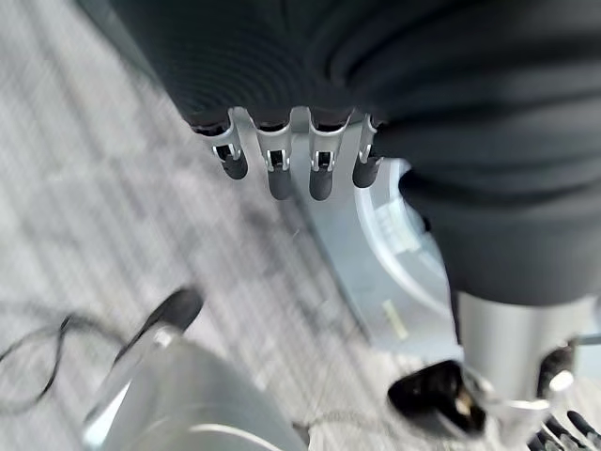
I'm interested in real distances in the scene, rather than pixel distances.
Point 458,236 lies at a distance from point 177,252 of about fifty-seven centimetres.
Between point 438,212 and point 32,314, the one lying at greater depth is point 32,314.
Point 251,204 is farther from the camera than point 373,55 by sixty centimetres.
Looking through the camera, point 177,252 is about fifty-six centimetres away.
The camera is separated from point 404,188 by eight centimetres.
